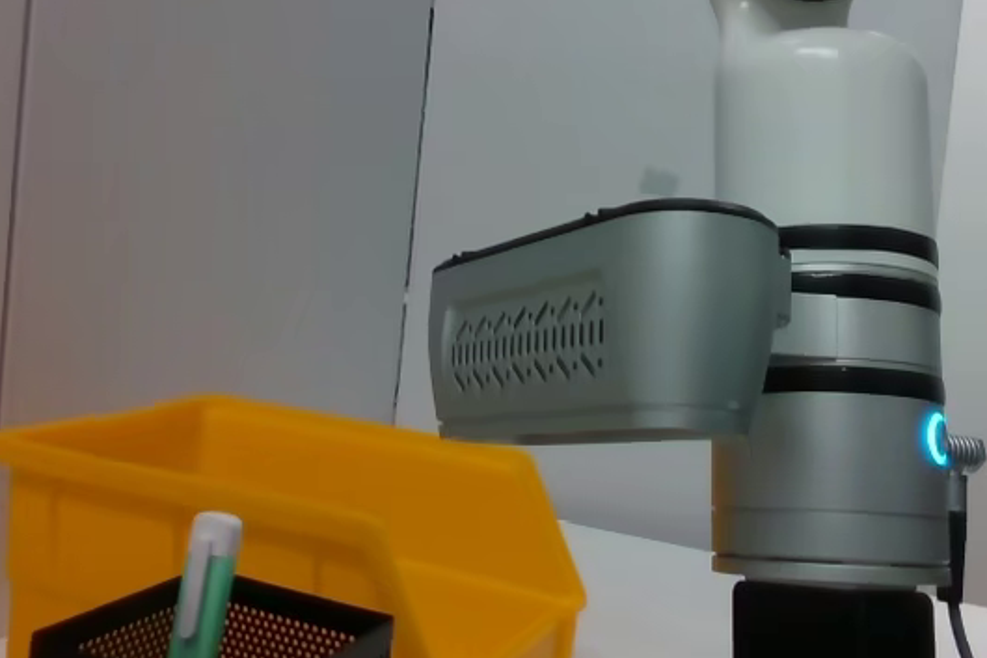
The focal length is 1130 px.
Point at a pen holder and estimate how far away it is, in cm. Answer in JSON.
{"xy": [293, 645], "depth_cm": 35.2}
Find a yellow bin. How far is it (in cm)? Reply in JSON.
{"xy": [432, 532], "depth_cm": 53.4}
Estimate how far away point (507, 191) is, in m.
0.897
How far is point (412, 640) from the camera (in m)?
0.389
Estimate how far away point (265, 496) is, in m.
0.418
